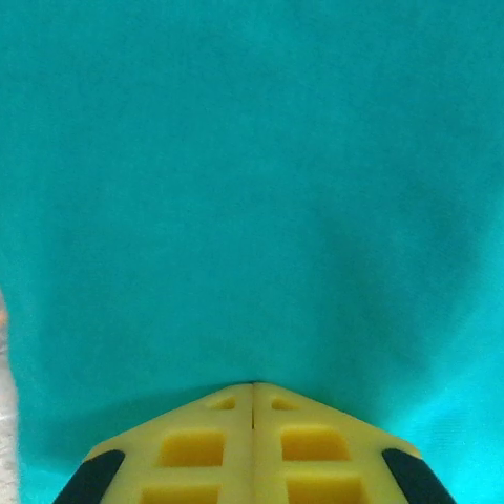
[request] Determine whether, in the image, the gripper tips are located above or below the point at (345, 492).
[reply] above
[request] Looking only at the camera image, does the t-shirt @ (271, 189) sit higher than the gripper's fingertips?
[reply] yes
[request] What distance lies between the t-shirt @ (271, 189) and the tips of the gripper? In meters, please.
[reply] 0.050 meters
